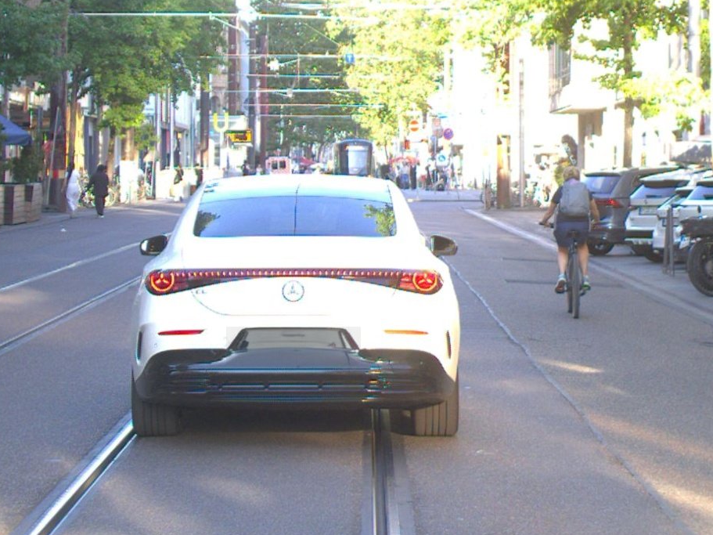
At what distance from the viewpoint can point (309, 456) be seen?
14.2 metres

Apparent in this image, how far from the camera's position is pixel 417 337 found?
45.5 ft

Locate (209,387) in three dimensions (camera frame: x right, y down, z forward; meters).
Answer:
(-0.76, 0.62, 13.90)

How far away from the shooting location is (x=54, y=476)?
1328cm

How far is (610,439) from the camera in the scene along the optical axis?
1533 cm

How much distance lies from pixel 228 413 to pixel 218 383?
0.38 metres

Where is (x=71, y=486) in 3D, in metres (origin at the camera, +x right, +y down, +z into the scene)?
(-1.37, 1.05, 12.99)

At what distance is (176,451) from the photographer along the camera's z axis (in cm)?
1460

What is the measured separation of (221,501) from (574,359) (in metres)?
9.74

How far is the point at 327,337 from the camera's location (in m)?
13.8

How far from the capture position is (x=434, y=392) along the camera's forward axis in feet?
45.4

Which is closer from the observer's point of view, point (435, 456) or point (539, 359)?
point (435, 456)

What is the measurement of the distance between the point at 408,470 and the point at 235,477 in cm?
104

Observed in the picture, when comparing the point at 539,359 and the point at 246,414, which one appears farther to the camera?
the point at 539,359

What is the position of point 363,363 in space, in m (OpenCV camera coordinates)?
(0.04, 0.49, 13.67)

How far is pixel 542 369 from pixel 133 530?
9642mm

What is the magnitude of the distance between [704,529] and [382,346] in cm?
269

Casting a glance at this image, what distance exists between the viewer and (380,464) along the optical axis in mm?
13871

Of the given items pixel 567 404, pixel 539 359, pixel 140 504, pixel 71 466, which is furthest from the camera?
pixel 539 359

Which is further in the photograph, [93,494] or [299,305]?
[299,305]

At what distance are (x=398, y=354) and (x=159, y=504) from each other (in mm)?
1995

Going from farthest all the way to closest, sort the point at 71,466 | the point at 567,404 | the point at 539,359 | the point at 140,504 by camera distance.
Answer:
the point at 539,359 > the point at 567,404 > the point at 71,466 > the point at 140,504

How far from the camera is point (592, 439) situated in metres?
15.3
